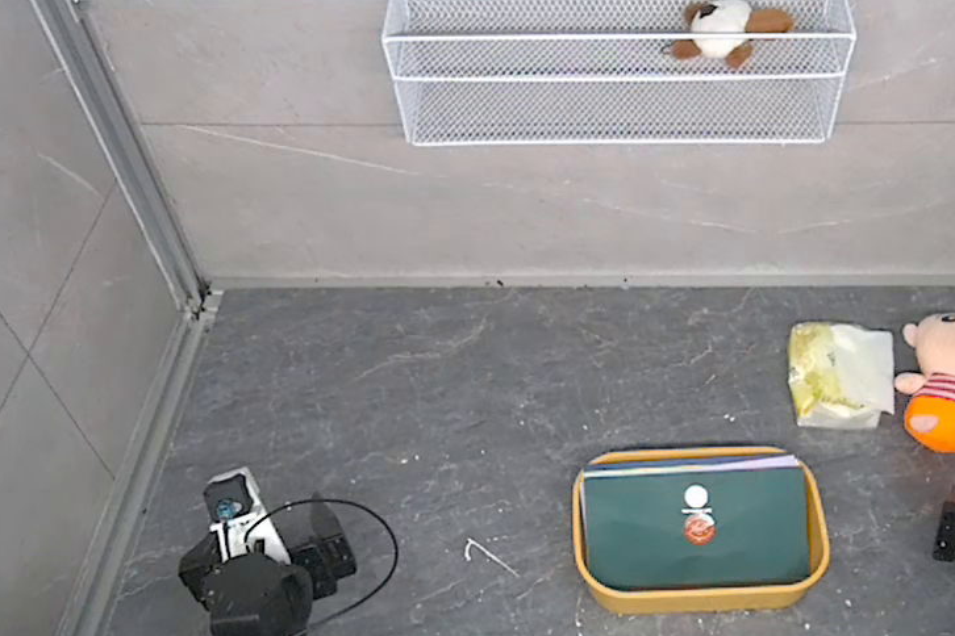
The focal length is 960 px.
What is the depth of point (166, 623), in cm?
94.4
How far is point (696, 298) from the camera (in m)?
1.217
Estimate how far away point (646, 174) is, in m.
1.143
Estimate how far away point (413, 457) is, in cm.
106.4
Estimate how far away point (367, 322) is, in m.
1.197
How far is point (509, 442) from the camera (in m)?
1.079
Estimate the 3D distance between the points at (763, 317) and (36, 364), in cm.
80.4
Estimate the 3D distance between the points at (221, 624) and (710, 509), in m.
0.462
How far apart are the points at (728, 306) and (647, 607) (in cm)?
42.7
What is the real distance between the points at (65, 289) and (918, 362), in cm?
93.0
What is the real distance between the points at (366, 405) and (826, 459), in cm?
52.7
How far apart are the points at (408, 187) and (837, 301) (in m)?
0.552
